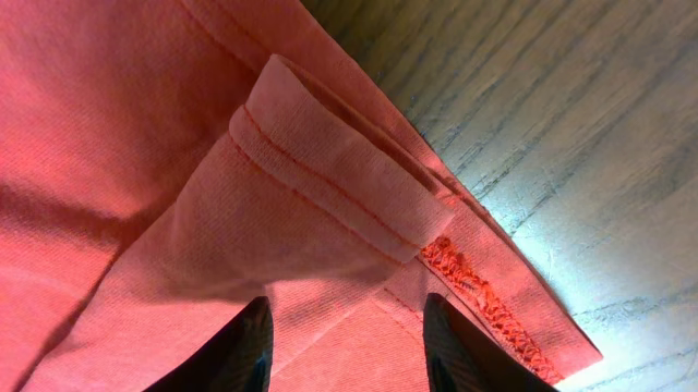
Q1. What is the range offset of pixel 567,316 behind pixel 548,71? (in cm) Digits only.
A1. 2.5

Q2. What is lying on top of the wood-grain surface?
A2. A folded reddish-pink cloth is lying on it.

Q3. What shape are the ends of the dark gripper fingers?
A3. The ends of the fingers are rounded.

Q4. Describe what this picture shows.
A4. A close-up view shows a rumpled, folded piece of reddish-pink fabric with stitched edges lying on a wood-grain surface, with two dark gripper fingertips at the bottom.

